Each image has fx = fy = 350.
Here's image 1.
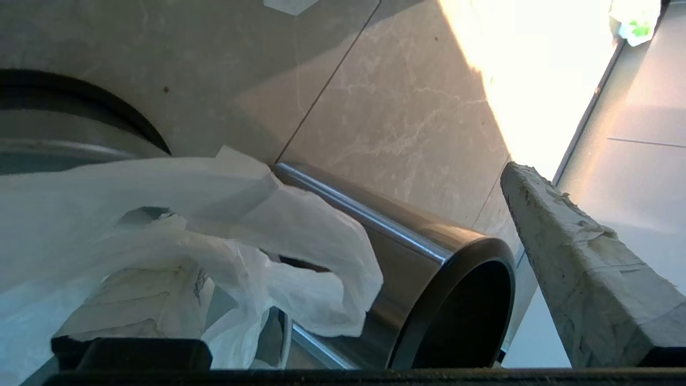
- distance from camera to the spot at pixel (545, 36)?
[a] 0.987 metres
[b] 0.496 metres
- a
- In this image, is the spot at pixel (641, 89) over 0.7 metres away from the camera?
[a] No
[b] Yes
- b
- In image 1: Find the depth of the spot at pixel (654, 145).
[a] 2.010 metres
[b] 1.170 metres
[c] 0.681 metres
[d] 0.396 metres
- b
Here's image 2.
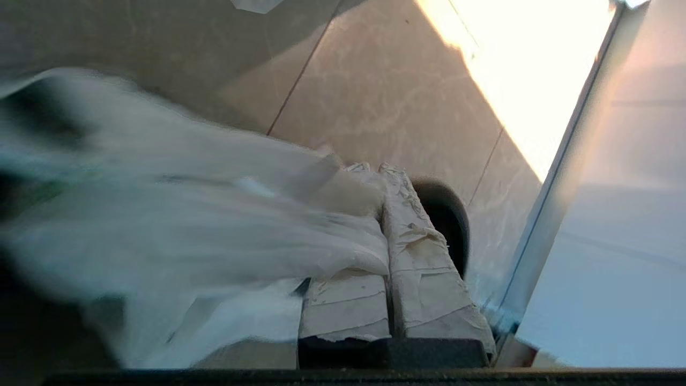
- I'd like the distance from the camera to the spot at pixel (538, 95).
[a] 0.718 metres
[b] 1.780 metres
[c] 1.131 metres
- c
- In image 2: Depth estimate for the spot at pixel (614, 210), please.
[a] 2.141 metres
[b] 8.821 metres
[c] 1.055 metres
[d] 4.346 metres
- c
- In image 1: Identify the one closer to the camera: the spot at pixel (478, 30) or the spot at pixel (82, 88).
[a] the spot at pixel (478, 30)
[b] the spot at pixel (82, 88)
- b
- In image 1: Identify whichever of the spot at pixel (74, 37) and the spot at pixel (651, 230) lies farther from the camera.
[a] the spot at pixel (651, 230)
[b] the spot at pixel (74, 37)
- a
